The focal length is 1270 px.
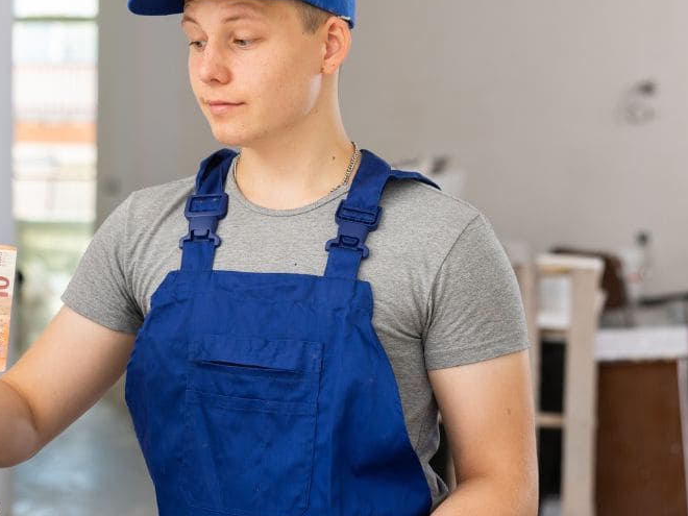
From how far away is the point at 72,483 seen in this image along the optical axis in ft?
18.8

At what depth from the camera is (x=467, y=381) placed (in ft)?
5.06

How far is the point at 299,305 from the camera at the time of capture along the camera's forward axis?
1.55 metres

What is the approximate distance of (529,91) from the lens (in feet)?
27.4

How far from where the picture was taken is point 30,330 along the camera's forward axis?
939 centimetres

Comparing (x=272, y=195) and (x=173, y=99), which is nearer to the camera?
(x=272, y=195)

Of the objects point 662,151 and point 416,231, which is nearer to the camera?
point 416,231

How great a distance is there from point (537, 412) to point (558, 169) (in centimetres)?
391

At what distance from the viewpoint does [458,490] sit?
155 cm

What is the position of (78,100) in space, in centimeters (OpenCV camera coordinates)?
(-251, -149, 1185)

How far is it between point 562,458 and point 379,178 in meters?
3.57

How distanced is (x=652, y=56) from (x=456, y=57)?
1240 millimetres

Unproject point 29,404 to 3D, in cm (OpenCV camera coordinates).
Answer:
(-41, 19, 163)

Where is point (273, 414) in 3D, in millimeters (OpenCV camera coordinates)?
(-85, 189, 1533)

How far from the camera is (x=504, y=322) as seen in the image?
5.11 feet

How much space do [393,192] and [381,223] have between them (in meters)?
0.06

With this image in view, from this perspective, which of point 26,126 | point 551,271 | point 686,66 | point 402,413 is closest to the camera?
point 402,413

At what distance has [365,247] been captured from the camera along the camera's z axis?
5.15ft

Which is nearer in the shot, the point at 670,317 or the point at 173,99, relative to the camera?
the point at 670,317

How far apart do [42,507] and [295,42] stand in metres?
4.15

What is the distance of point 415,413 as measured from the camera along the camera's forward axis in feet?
5.20

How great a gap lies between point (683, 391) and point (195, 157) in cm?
468

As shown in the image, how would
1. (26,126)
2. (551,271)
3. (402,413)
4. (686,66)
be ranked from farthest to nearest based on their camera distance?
(26,126) > (686,66) > (551,271) > (402,413)
